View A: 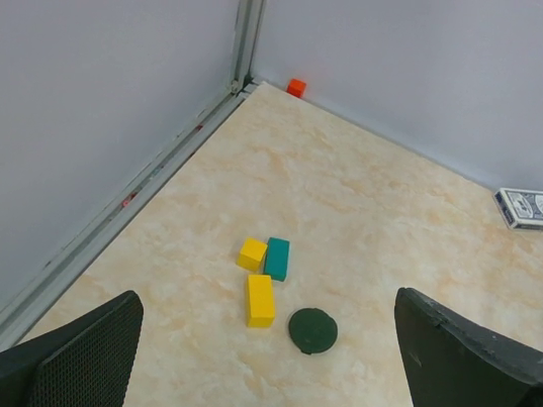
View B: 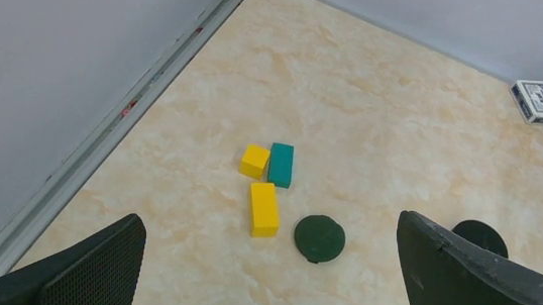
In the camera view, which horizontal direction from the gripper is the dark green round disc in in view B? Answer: right
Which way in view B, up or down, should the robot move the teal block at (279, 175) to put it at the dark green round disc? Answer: down
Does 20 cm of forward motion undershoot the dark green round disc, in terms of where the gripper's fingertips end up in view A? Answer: No.
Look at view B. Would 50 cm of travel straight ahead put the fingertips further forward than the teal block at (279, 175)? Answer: Yes.
